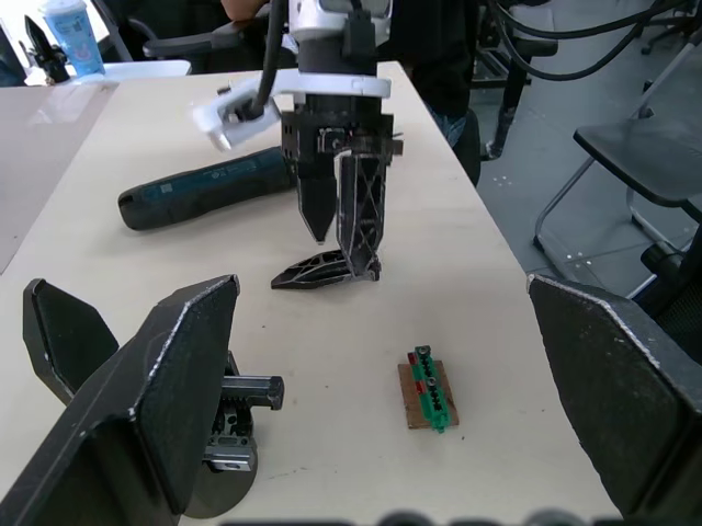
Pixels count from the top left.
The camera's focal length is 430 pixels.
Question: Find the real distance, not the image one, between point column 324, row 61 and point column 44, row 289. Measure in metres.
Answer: Approx. 0.178 meters.

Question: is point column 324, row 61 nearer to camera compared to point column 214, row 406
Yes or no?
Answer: No.

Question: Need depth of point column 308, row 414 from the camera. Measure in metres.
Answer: Approx. 0.239 meters.

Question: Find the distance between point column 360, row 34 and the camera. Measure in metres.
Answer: Approx. 0.226 meters.

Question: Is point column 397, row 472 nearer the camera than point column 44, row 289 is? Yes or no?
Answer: No.

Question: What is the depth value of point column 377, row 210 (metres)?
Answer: Approx. 0.254 meters.

